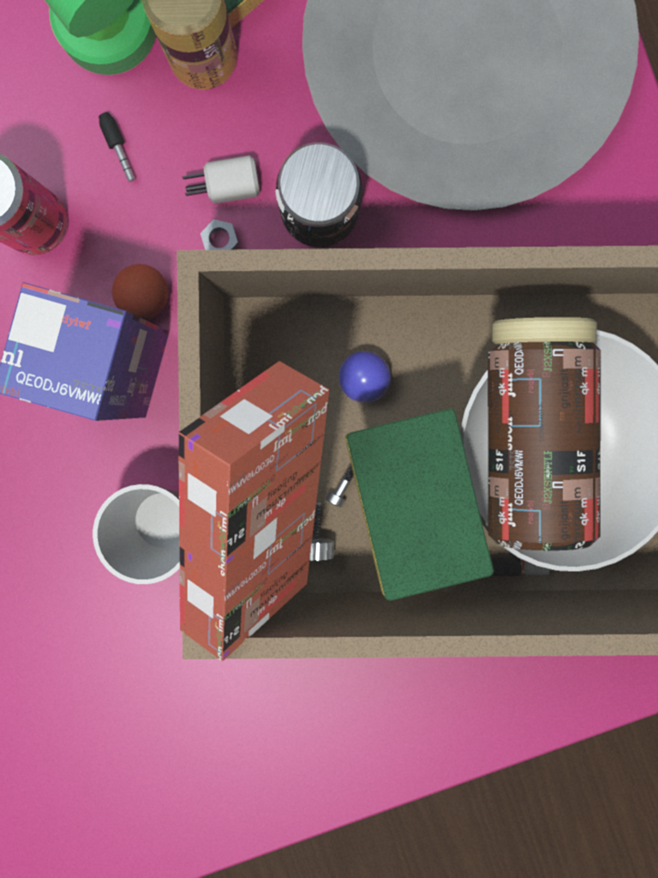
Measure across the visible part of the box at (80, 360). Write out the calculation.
True span ≈ 7.0 cm
Edges: (66, 411), (97, 302)
Apparent span = √((97 − 66)² + (411 − 302)²) = 113 px
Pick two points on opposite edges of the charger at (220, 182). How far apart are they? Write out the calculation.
True span ≈ 3.0 cm
Edges: (217, 161), (224, 202)
Apparent span = √((224 − 217)² + (202 − 161)²) = 42 px
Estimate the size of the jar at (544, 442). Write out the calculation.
True span ≈ 14.7 cm
Edges: (544, 317), (544, 550)
Apparent span = 550 − 317 = 233 px
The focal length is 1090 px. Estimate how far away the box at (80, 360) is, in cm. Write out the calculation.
Depth = focal length × true span ÷ apparent span = 1090 × 7.0 ÷ 113 = 67.5 cm
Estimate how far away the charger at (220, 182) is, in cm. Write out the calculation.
Depth = focal length × true span ÷ apparent span = 1090 × 3.0 ÷ 42 = 77.9 cm
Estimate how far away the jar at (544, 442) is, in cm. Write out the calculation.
Depth = focal length × true span ÷ apparent span = 1090 × 14.7 ÷ 233 = 68.8 cm
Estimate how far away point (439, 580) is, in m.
0.72
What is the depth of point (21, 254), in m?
0.86
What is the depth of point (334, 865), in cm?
170.2
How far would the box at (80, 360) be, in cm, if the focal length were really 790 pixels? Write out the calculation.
Depth = focal length × true span ÷ apparent span = 790 × 7.0 ÷ 113 = 48.9 cm
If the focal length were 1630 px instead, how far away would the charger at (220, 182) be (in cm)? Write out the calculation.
Depth = focal length × true span ÷ apparent span = 1630 × 3.0 ÷ 42 = 116.4 cm
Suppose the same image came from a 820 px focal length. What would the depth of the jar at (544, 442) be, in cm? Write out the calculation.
Depth = focal length × true span ÷ apparent span = 820 × 14.7 ÷ 233 = 51.7 cm
